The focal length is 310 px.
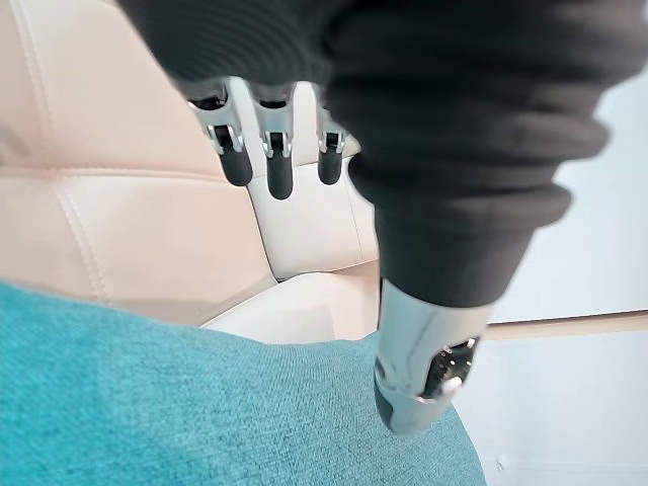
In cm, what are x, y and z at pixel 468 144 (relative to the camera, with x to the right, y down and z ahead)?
(2.2, -1.7, 4.9)

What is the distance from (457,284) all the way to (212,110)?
0.397 ft

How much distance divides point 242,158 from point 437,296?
0.140 meters

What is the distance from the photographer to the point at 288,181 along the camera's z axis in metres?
0.191

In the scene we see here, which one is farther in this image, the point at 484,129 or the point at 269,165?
the point at 269,165

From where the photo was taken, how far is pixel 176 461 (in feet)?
0.259

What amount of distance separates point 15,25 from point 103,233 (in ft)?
0.559

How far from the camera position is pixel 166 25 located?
0.062m

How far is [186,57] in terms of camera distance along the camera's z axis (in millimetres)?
70

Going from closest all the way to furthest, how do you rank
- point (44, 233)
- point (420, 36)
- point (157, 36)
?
point (420, 36) < point (157, 36) < point (44, 233)

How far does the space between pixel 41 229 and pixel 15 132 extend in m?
0.074

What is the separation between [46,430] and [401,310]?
0.282 ft

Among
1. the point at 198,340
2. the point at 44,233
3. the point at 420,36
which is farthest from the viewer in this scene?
the point at 44,233

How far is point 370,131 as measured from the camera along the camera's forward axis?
5.5cm

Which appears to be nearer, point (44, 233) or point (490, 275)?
point (490, 275)

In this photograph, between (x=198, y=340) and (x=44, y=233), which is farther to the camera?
(x=44, y=233)

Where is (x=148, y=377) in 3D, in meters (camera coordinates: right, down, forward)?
(-0.053, 0.037, 0.090)

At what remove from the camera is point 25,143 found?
231mm

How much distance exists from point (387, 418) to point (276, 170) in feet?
0.466

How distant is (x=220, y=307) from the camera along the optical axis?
1.277ft

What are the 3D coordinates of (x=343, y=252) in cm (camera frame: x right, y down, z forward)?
(2.5, 0.3, 58.2)

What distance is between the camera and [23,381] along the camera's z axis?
73mm

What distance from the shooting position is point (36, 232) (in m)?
0.227
